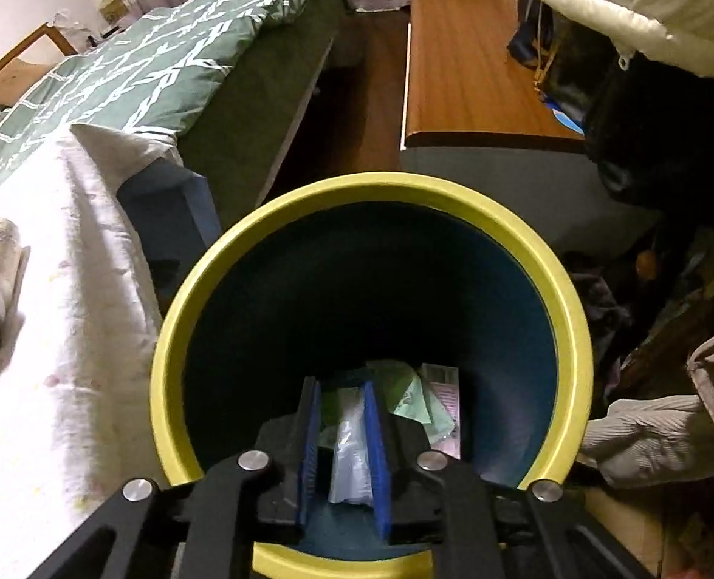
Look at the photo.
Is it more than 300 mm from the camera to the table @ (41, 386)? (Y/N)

N.

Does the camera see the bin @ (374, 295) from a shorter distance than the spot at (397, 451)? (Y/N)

N.

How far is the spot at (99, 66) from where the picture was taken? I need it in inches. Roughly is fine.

47 in.

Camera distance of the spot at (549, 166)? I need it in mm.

427 mm.

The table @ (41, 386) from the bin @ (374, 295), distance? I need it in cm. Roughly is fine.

24 cm.

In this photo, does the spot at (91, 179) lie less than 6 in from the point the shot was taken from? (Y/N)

N.

